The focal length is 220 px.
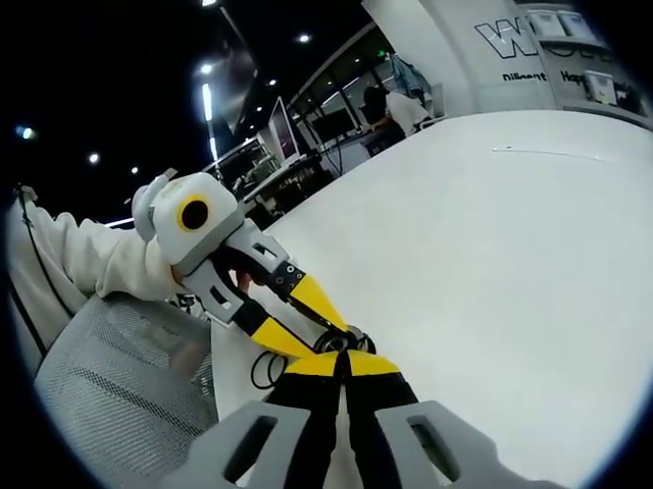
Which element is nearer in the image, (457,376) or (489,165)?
(457,376)

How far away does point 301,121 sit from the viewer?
4.186 m

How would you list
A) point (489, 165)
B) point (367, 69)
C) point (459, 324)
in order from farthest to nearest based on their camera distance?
point (367, 69) > point (489, 165) > point (459, 324)

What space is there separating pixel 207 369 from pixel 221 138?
16.876ft

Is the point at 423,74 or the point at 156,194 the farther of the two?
the point at 423,74

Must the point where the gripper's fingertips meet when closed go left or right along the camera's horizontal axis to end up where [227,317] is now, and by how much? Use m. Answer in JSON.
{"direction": "left", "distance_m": 0.082}

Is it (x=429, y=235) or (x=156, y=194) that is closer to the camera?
(x=156, y=194)

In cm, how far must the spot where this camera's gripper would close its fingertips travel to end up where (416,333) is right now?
5.3

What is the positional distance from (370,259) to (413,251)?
48mm

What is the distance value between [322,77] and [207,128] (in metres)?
2.550

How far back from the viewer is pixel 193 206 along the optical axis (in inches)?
5.23

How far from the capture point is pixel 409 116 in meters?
1.701

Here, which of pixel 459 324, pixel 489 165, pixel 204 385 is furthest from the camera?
pixel 489 165

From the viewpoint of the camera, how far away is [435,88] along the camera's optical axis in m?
1.597

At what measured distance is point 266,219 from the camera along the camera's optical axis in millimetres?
3791

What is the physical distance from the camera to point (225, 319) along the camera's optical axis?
136 millimetres

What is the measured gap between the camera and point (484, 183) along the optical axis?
23.7cm

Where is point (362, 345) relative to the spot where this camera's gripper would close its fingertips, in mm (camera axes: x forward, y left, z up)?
(6, -14, 0)

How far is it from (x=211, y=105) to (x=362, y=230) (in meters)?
3.731

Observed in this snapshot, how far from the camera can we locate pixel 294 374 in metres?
0.077

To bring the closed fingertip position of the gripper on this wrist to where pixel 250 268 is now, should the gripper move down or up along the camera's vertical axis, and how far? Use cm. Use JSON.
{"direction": "up", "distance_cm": 4.6}

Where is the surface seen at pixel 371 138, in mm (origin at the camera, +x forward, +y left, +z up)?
(1925, -365, 1121)

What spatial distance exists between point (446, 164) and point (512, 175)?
0.158 meters

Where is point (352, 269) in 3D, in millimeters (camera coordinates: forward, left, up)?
(236, -19, -21)

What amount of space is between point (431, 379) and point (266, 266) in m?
0.140

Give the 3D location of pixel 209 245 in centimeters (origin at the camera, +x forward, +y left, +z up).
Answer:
(15.8, 10.4, 0.5)

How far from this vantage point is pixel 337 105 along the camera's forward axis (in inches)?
144.56
